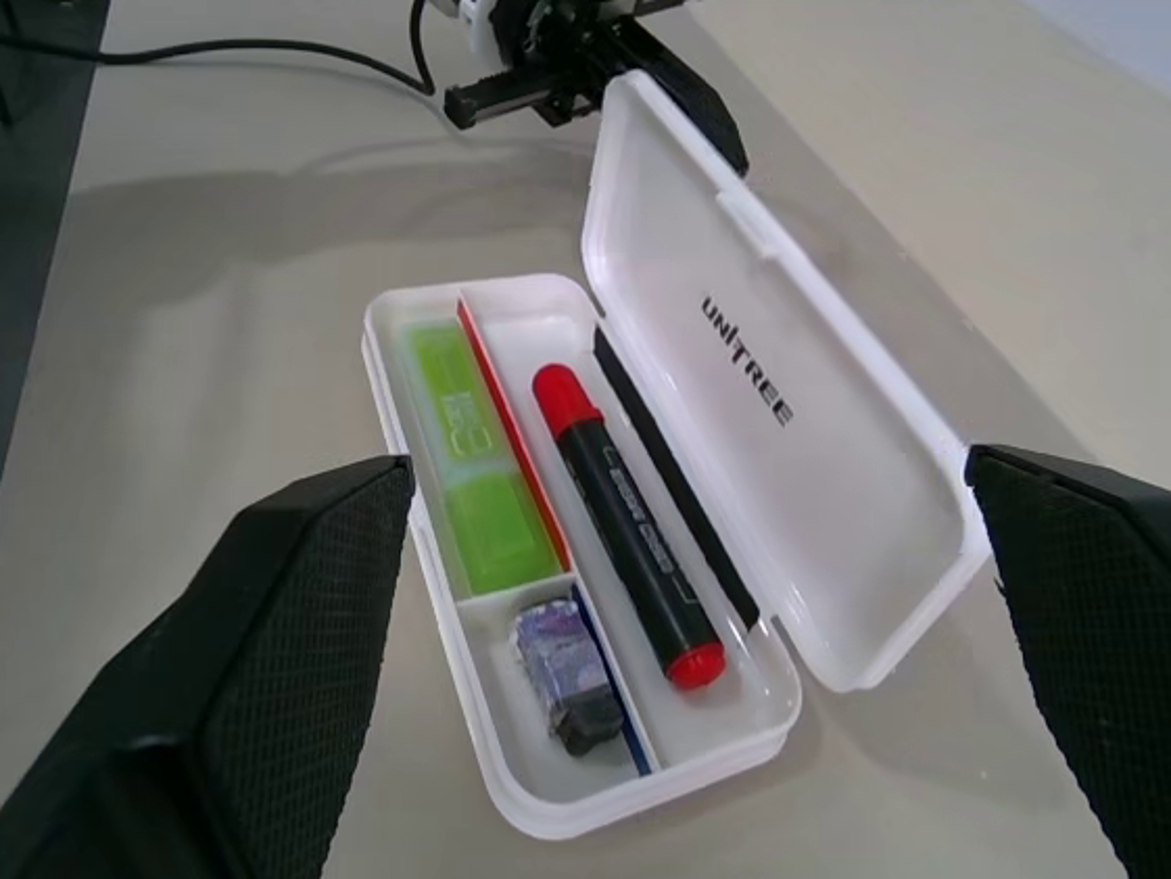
Prompt: i wonder if the green highlighter @ (502,539) is wider than 1 centimeter
Response: yes

Prompt: I need the width of the red marker @ (677,629). In centimeters, please. Leave out the unit.
Response: 1.7

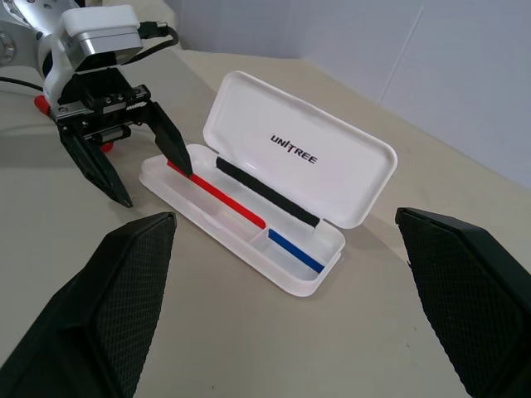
Prompt: i wonder if the lid @ (333,169) is wider than 5 centimeters
Response: yes

